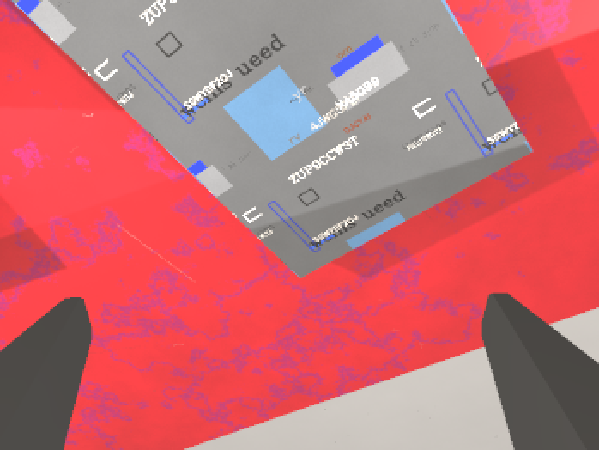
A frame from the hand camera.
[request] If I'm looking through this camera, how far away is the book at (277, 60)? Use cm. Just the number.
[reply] 22.3
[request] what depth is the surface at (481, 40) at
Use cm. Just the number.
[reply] 24.5
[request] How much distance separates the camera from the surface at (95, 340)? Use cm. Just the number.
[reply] 35.8
